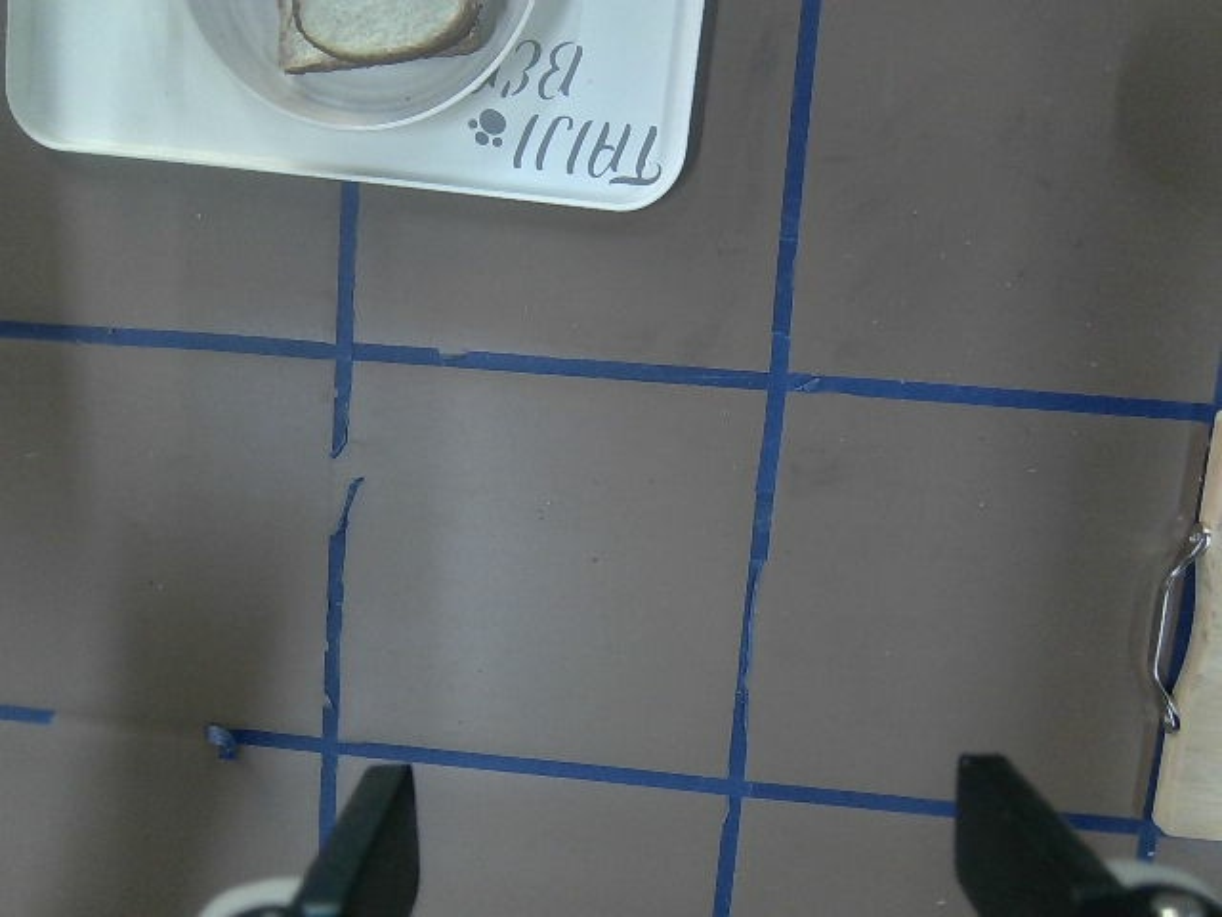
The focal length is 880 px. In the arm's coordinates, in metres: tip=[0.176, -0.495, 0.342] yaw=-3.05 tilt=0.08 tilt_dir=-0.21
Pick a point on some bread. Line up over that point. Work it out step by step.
Bread: pixel (354, 29)
Where the gripper would land: (687, 518)
Offset right in the image ≈ -0.164 m
Offset up in the image ≈ 0.257 m
Image right, in the arm's axes = (cos(yaw), sin(yaw)) = (cos(-3.05), sin(-3.05)) = (-0.996, -0.091)
Image up, in the arm's axes = (-sin(yaw), cos(yaw)) = (0.091, -0.996)
Move = offset right × image right + offset up × image up = -0.164 × (-0.996, -0.091) + 0.257 × (0.091, -0.996) = (0.187, -0.241) m
New position = tip + move = (0.176, -0.495) + (0.187, -0.241) = (0.363, -0.736) m
Length of the move = √(0.187² + (-0.241)²) = 0.305 m
Lined up before the move (within 0.02 m)? 0.305 ≥ 0.02, so no
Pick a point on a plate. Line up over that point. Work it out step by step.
Plate: pixel (401, 94)
Where the gripper would land: (687, 518)
Offset right in the image ≈ -0.153 m
Offset up in the image ≈ 0.237 m
Image right, in the arm's axes = (cos(yaw), sin(yaw)) = (cos(-3.05), sin(-3.05)) = (-0.996, -0.091)
Image up, in the arm's axes = (-sin(yaw), cos(yaw)) = (0.091, -0.996)
Move = offset right × image right + offset up × image up = -0.153 × (-0.996, -0.091) + 0.237 × (0.091, -0.996) = (0.174, -0.222) m
New position = tip + move = (0.176, -0.495) + (0.174, -0.222) = (0.350, -0.717) m
Length of the move = √(0.174² + (-0.222)²) = 0.282 m
Lined up before the move (within 0.02 m)? 0.282 ≥ 0.02, so no
